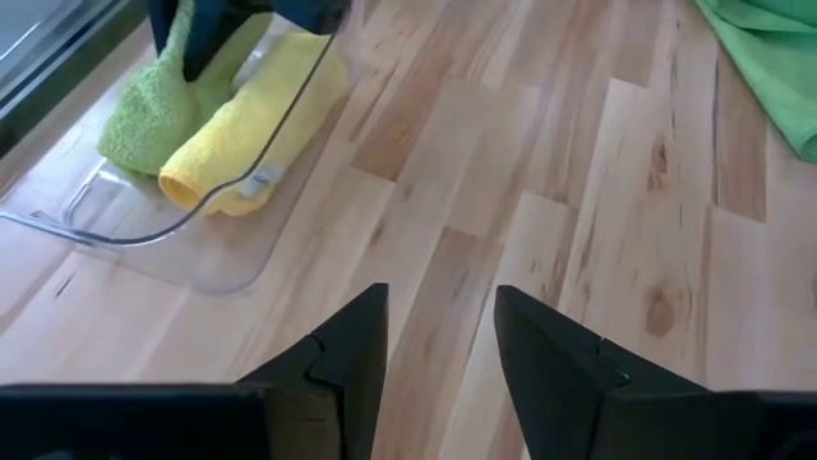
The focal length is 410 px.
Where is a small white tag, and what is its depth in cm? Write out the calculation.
Position in the image: (264, 176)
Edges: (240, 193), (278, 168)
Span in the image = sqrt((278 - 240)^2 + (193 - 168)^2) = 45 px
True span ≈ 2.9 cm
Distance from the camera = focal length * true span / span in the image = 410 * 2.9 / 45 = 26.4 cm
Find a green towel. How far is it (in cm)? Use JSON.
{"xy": [166, 107], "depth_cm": 26.3}
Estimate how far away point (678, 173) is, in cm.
30.5
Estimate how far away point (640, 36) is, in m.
0.37
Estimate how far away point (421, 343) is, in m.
0.24
